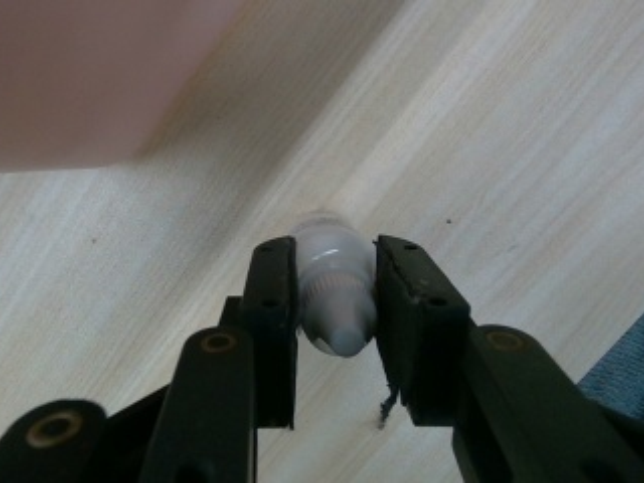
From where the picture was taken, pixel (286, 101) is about 15.3 cm away.
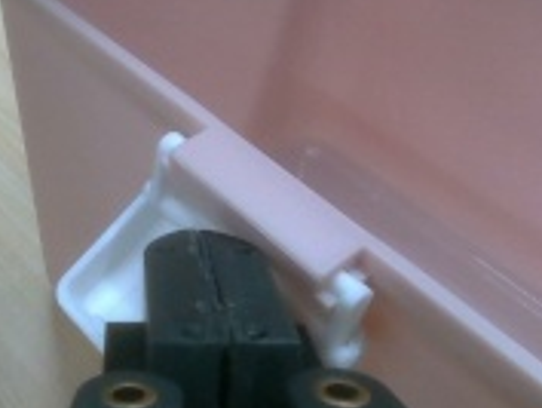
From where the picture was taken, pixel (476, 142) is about 26.0 cm away.
